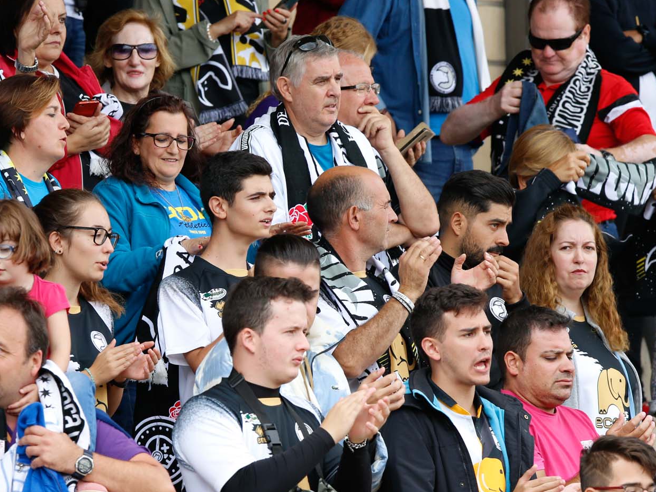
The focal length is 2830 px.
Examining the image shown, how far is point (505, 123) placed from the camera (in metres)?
13.6

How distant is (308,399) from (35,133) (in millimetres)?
2060

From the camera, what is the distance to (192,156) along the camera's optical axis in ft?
39.1

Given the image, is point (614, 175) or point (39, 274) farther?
point (614, 175)

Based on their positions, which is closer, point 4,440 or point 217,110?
point 4,440

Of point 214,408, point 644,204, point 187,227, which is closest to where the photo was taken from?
point 214,408

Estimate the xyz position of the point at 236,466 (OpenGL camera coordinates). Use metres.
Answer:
(-0.25, -0.60, -7.64)

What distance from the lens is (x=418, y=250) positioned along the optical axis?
386 inches

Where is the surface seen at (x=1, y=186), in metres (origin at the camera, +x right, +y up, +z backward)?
(-1.14, 0.21, -9.95)

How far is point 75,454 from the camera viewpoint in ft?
26.2

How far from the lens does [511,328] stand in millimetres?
10063

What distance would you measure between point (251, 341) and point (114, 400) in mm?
1729

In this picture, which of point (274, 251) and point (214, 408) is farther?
point (274, 251)

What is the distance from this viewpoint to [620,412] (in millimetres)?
10681

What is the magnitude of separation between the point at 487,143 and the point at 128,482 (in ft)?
36.1

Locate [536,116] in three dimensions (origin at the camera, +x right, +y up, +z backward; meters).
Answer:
(0.97, 0.60, -13.17)

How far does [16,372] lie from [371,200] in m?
2.42

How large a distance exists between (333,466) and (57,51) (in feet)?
13.2

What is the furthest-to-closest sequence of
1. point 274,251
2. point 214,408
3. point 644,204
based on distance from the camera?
point 644,204, point 274,251, point 214,408

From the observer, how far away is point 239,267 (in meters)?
9.88

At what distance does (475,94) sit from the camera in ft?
50.4

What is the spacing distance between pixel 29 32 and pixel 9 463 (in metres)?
4.12

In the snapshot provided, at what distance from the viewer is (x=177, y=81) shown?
14.1 metres
